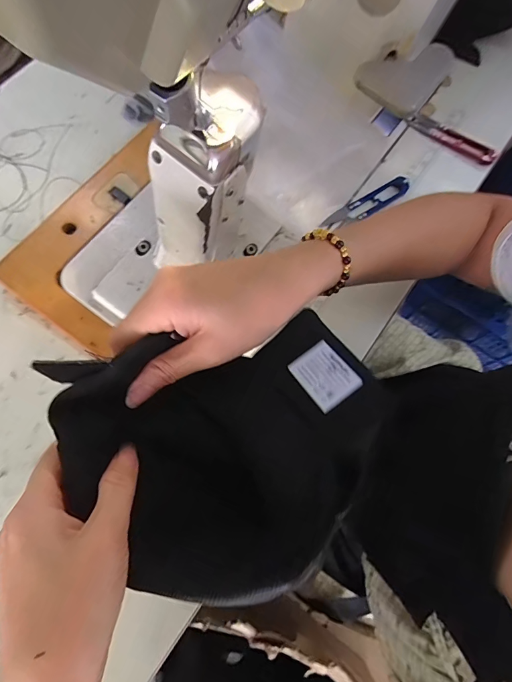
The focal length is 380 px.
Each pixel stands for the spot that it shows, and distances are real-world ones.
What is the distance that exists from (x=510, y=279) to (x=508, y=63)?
38.6cm

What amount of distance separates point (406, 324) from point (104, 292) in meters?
0.441

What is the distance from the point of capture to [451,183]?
1.479 ft

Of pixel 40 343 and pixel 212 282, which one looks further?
pixel 40 343

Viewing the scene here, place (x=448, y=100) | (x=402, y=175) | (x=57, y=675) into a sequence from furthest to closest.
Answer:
(x=448, y=100)
(x=402, y=175)
(x=57, y=675)

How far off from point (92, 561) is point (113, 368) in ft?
0.302

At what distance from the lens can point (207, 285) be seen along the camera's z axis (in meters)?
0.212

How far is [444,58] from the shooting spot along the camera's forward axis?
15.82 inches

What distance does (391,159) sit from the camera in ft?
1.449

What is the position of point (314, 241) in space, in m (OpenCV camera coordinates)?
(0.039, -0.066, 0.255)

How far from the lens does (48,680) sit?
5.97 inches

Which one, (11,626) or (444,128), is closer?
(11,626)

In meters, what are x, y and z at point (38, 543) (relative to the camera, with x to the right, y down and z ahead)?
(-0.098, 0.092, 0.173)

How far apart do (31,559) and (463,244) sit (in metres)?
0.348

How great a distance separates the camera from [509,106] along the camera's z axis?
54.6 centimetres

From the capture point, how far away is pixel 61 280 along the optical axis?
373mm

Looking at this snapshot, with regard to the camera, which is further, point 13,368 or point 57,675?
point 13,368

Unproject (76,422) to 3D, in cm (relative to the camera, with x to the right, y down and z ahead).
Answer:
(-10.3, 4.6, 21.9)

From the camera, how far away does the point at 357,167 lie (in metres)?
0.411

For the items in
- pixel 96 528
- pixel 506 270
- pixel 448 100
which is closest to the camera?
pixel 96 528

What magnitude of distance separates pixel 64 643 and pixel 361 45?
534 millimetres

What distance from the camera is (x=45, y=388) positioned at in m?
0.363

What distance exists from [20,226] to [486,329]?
0.924m
